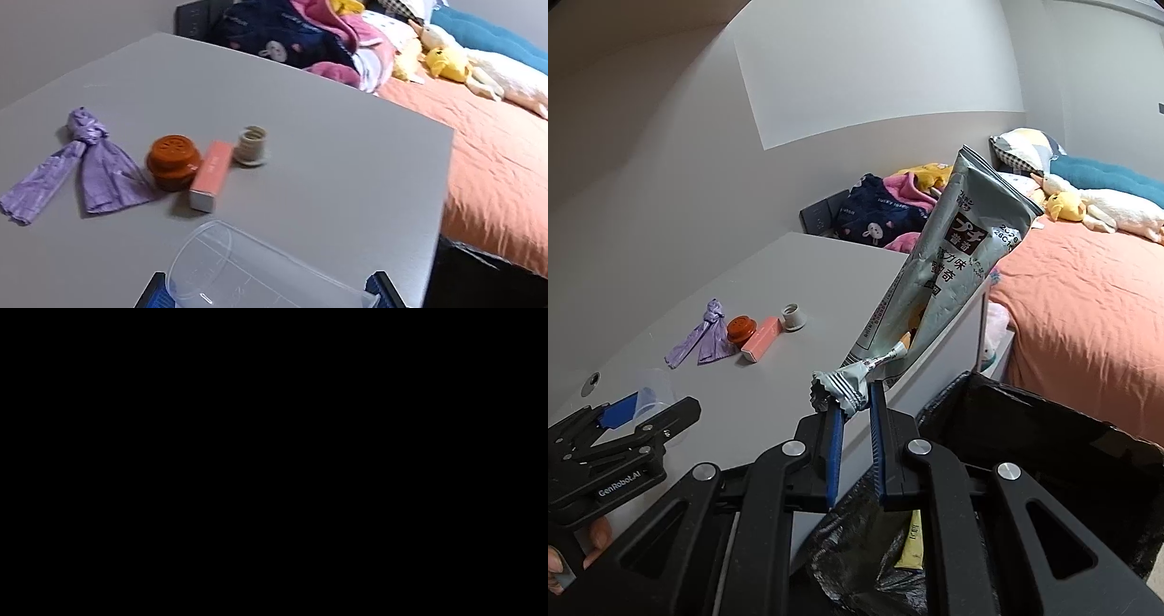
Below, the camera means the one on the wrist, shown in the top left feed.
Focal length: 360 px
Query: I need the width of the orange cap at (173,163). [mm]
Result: Maybe 41 mm.
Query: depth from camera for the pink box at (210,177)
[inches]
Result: Looks like 10.8 in.
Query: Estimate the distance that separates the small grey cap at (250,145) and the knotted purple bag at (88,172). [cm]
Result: ~14.3 cm
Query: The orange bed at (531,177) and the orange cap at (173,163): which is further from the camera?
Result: The orange bed is more distant.
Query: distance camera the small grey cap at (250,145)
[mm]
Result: Around 309 mm.
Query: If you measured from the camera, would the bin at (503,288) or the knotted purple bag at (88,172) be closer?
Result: The knotted purple bag is nearer the lens.
